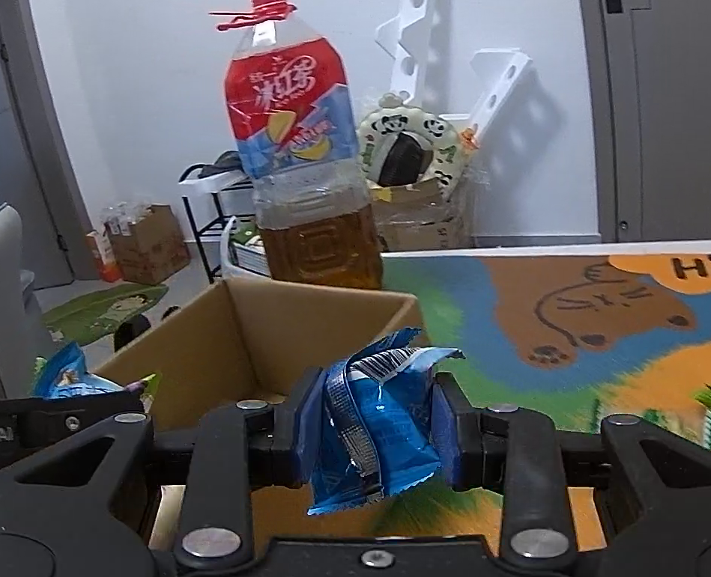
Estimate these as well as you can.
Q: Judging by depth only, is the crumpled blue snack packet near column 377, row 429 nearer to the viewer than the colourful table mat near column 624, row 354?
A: yep
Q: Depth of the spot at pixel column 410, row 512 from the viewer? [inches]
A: roughly 11.7 in
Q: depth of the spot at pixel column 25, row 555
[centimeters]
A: roughly 5.1 cm
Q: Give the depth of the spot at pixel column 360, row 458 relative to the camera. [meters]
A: roughly 0.125 m
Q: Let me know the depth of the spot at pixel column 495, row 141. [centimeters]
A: roughly 187.1 cm
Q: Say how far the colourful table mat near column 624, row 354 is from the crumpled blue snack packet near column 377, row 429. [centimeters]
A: roughly 31.0 cm
